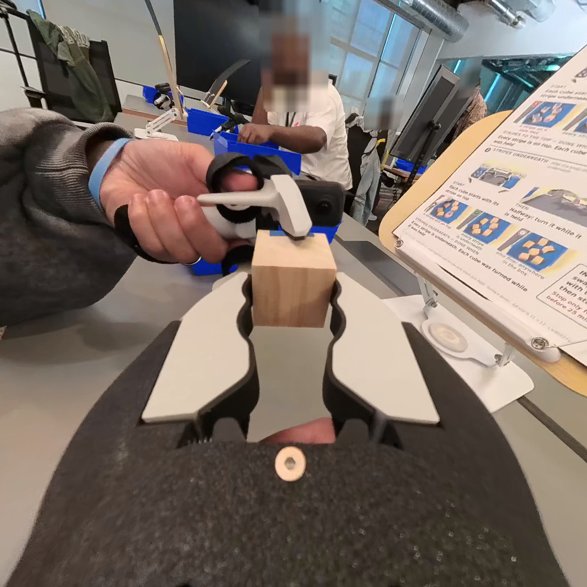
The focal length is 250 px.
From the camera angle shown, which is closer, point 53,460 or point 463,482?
point 463,482

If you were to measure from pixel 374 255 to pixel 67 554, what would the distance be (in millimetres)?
673

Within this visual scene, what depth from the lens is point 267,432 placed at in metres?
0.240

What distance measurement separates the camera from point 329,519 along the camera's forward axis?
1.66 inches

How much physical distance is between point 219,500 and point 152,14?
1.379 meters

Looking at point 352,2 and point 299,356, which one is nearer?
point 299,356

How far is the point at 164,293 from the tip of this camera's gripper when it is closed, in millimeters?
288

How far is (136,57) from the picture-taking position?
352.1cm

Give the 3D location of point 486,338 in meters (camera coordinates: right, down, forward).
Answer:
(0.351, 0.083, 0.449)

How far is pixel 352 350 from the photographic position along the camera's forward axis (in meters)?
0.080

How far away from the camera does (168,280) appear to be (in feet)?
1.263

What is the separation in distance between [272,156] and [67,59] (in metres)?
2.675

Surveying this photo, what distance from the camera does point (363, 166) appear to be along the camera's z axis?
139.9cm

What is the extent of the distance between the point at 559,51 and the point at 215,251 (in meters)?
6.061

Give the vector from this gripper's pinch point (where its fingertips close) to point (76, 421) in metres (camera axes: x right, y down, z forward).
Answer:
(-0.186, 0.120, 0.068)

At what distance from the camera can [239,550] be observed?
0.128 ft

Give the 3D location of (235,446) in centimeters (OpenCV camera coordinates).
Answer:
(-1.2, 3.2, 5.2)

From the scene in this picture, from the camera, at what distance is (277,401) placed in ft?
0.875

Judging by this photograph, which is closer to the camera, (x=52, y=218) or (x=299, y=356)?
(x=52, y=218)

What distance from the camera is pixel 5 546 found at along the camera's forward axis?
15.2cm

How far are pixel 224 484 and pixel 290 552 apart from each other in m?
0.015

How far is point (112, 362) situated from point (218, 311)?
0.241 m

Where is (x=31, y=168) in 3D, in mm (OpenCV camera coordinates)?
(-193, -92, 182)

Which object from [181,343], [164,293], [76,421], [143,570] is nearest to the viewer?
[143,570]

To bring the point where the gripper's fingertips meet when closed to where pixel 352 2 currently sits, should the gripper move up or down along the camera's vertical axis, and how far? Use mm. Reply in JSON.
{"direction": "up", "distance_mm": 4814}

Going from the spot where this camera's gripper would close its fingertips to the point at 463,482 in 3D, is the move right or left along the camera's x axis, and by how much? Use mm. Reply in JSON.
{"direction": "right", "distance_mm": 35}

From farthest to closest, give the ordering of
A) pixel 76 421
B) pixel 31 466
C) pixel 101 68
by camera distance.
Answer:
pixel 101 68
pixel 76 421
pixel 31 466
